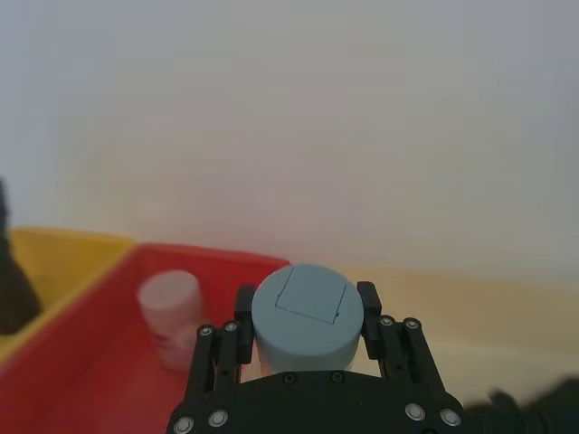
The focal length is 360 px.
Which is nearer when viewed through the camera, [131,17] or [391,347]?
[391,347]

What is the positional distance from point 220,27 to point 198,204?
0.220 meters

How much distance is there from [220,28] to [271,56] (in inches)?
2.50

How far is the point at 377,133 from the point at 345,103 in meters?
0.045

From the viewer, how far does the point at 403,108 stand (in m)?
0.345

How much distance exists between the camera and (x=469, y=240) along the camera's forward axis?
0.399 metres

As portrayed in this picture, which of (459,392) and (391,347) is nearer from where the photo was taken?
(391,347)

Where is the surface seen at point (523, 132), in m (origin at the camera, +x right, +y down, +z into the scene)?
(0.218, -0.080, 0.331)

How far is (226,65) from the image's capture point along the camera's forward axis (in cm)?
38.0

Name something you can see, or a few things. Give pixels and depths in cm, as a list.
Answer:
- grey-blue lid (308, 312): 14.8 cm

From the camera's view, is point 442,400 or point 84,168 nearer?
point 442,400

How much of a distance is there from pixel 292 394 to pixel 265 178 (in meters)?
0.339

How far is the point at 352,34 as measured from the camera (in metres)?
0.325

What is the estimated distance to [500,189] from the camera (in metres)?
0.363

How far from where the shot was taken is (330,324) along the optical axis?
14.5 centimetres

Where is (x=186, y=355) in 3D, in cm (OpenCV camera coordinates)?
(-9.9, 13.1, 33.4)

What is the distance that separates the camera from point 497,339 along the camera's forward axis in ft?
1.173

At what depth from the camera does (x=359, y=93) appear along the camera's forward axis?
0.347m
